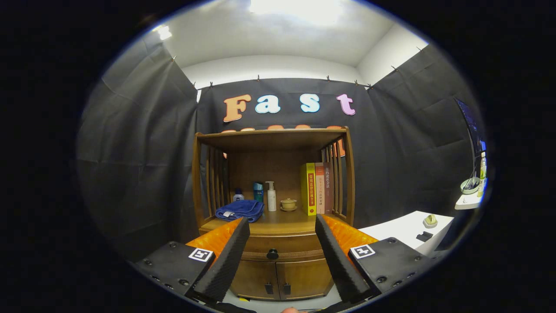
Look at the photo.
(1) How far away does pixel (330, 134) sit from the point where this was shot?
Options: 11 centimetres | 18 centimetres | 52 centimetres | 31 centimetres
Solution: 52 centimetres
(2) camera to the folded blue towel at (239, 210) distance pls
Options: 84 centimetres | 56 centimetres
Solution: 56 centimetres
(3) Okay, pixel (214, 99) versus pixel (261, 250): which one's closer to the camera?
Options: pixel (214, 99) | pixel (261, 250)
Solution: pixel (261, 250)
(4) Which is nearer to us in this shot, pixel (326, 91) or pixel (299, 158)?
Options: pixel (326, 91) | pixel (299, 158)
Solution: pixel (299, 158)
